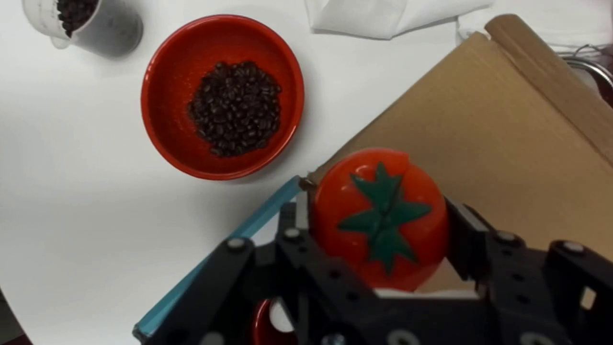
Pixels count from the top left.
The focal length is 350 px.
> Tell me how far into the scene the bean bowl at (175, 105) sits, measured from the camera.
37.9 cm
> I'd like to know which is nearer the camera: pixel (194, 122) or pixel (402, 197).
Pixel (402, 197)
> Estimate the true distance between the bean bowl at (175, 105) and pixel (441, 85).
27.6 cm
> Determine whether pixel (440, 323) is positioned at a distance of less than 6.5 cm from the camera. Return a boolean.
False
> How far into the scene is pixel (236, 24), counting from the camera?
34.3 cm
